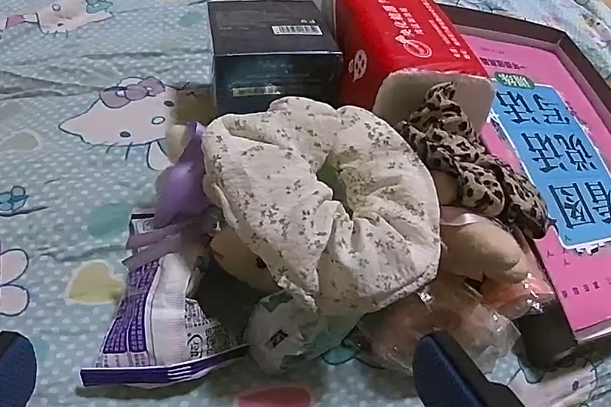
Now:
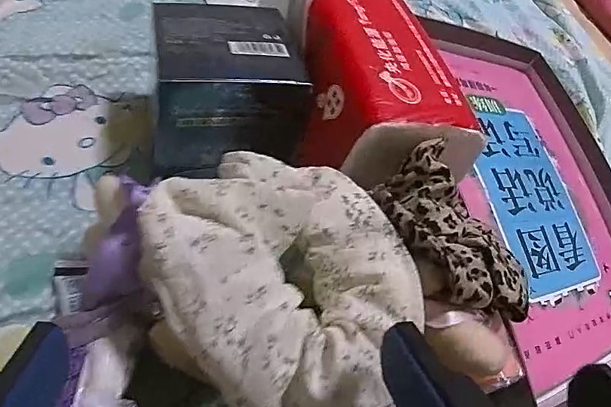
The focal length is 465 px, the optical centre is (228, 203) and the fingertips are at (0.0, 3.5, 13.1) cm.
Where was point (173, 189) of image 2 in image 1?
[227, 121]
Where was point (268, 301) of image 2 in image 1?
[304, 191]
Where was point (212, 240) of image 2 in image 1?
[258, 151]
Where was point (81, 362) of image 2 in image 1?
[153, 271]
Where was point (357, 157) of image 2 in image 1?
[381, 103]
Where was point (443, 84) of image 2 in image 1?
[453, 43]
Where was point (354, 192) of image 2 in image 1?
[375, 121]
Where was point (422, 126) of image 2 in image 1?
[433, 73]
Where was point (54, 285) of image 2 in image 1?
[132, 227]
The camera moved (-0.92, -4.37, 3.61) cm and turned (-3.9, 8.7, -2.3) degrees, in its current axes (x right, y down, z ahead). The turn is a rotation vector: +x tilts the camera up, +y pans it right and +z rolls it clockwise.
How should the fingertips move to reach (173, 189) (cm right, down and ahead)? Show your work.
In image 1: (227, 121)
Lens distortion: small
Without the rotation = (227, 121) rotated by (3.9, -8.7, 2.3) degrees = (159, 85)
Disparity in y = 85 - 189 = -104 px
Pixels from centre = 85 - 203 = -118 px
Depth = (focal length × move down - pixels from centre × move ahead) / disparity = (465 × (-4.37) - (-118) × 3.61) / (-104) = (-2032.05 - (-425.98)) / (-104) = -1606.07 / (-104) = 15.4 cm
Right of the camera = (x - centre x) × depth / focal length = (173 - 228) × 15.4 / 465 = -1.8 cm
Down from the camera = (y - centre y) × depth / focal length = (189 - 203) × 15.4 / 465 = -0.5 cm
From the fingertips = (right, down, depth) - fingertips = (-1.8, -0.5, 15.4) - (0.0, 3.5, 13.1) = (-1.8, -4.0, 2.3) cm
Between the fingers? no
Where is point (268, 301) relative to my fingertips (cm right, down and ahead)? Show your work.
In image 1: (304, 191)
Lens distortion: small
Without the rotation = (304, 191) rotated by (3.9, -8.7, 2.3) degrees = (234, 161)
Disparity in y = 161 - 301 = -140 px
Pixels from centre = 161 - 203 = -42 px
Depth = (focal length × move down - pixels from centre × move ahead) / disparity = (465 × (-4.37) - (-42) × 3.61) / (-140) = (-2032.05 - (-151.62)) / (-140) = -1880.43 / (-140) = 13.4 cm
Right of the camera = (x - centre x) × depth / focal length = (268 - 228) × 13.4 / 465 = 1.2 cm
Down from the camera = (y - centre y) × depth / focal length = (301 - 203) × 13.4 / 465 = 2.8 cm
From the fingertips = (right, down, depth) - fingertips = (1.2, 2.8, 13.4) - (0.0, 3.5, 13.1) = (1.2, -0.7, 0.3) cm
Between the fingers? yes
